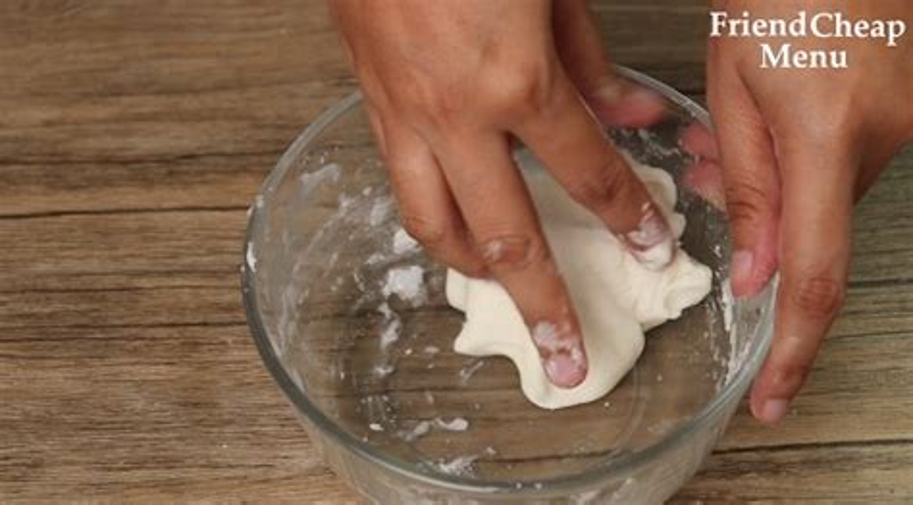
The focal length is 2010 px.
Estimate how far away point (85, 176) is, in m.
0.75
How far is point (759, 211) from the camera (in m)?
0.59
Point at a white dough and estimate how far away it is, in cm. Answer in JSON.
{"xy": [590, 288], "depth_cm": 68.4}
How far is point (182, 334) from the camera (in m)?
0.70
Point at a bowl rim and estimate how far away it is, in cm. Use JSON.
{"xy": [426, 471], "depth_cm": 58.4}
